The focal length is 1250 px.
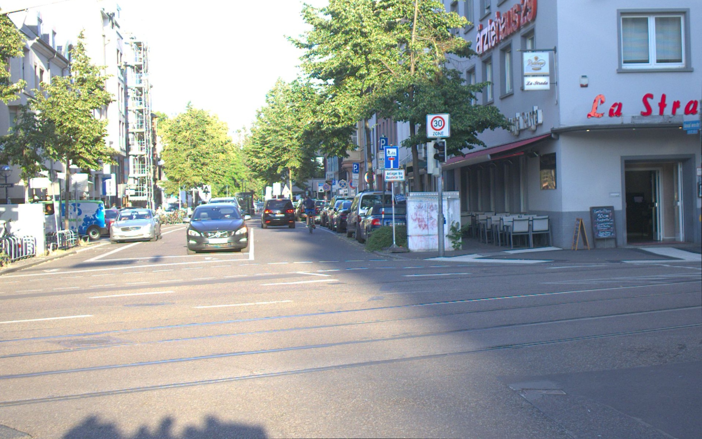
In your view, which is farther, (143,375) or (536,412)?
(143,375)

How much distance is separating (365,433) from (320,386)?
1.90 metres

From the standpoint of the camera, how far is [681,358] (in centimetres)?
1101

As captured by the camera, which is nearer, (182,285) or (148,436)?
(148,436)

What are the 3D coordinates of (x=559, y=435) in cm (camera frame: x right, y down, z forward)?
(129, 133, 764)

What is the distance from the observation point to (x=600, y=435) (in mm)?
7651

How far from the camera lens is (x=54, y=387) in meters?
9.85

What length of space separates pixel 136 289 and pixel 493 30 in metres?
25.9

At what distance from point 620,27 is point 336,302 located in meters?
18.9

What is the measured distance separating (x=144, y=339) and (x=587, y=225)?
2173cm

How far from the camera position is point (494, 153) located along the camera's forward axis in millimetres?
38644

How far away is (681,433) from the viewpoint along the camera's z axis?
25.3ft

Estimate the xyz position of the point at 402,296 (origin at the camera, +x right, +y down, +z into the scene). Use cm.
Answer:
(77, 117, 1819)

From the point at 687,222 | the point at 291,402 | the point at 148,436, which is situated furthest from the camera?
the point at 687,222

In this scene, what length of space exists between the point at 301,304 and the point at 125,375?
6.68 meters

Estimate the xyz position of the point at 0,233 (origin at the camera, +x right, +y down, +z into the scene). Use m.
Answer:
(-9.12, 0.47, 32.77)

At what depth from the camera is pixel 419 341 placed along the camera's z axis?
12747 mm

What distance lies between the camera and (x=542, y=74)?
111 ft

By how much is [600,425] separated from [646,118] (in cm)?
2686

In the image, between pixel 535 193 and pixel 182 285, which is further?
pixel 535 193

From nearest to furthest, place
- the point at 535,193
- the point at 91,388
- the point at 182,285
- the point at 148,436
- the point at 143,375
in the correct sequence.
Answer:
the point at 148,436
the point at 91,388
the point at 143,375
the point at 182,285
the point at 535,193

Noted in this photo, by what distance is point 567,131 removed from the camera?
33.4 meters

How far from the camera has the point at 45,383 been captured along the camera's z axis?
10166 mm
